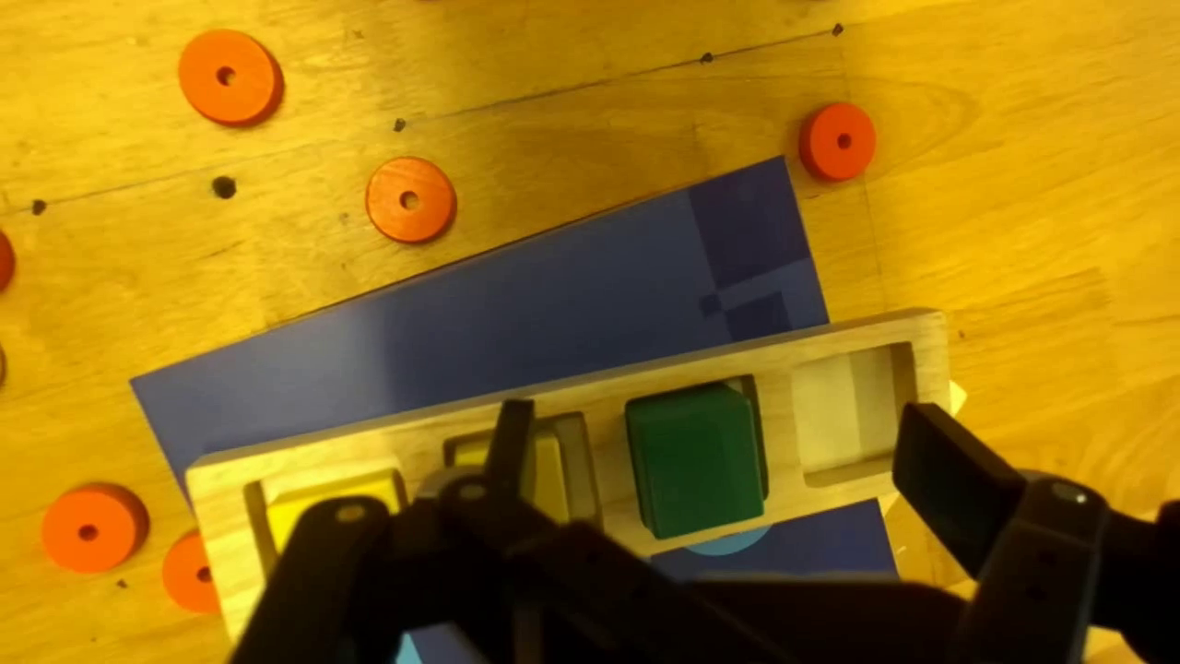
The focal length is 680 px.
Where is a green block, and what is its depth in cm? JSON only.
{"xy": [696, 460], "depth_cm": 18.2}
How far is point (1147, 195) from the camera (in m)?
0.372
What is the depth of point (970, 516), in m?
0.131
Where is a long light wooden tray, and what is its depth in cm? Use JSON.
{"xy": [780, 447], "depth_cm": 20.3}
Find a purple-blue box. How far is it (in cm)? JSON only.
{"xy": [553, 295], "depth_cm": 19.3}
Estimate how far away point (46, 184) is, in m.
0.271
